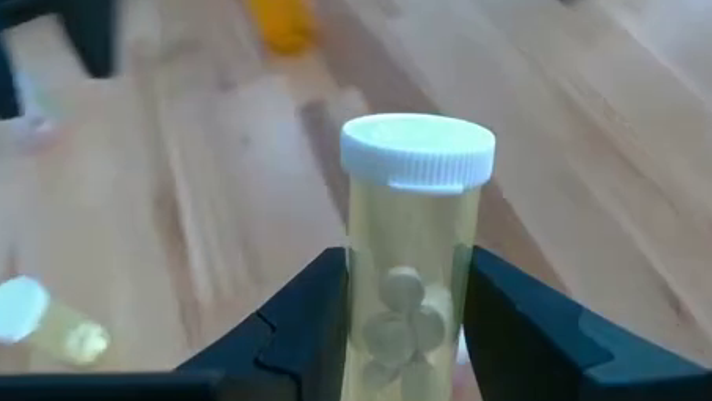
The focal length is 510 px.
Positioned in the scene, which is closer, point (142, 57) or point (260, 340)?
point (260, 340)

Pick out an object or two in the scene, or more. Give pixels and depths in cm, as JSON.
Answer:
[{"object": "yellow-green medicine bottle", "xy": [403, 291], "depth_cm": 9.1}]

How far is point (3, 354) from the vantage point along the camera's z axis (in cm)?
27.9

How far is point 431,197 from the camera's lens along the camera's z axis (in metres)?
0.085

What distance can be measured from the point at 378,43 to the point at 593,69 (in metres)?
0.145

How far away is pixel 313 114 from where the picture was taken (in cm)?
33.5

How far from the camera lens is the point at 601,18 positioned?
339 mm

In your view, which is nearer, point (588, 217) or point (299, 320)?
point (299, 320)

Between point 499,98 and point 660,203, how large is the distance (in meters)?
0.110

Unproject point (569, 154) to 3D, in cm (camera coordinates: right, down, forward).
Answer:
(12.2, -2.6, 28.8)

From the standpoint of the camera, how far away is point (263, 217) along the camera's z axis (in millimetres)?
299

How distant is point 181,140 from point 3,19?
246 millimetres

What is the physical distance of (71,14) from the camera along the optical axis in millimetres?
156

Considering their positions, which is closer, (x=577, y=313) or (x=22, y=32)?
(x=577, y=313)

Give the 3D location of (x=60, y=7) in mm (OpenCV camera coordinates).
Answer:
(-92, -60, 155)

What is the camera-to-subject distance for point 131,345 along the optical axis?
271 mm

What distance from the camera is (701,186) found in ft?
0.871

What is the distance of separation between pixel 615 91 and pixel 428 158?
0.273 meters
